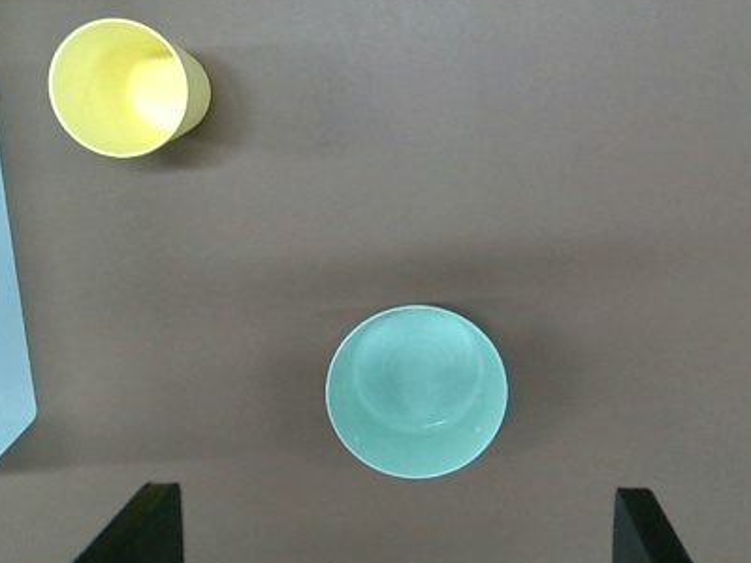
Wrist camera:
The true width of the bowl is 0.12 m.
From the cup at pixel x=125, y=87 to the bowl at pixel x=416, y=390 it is 0.28 m.
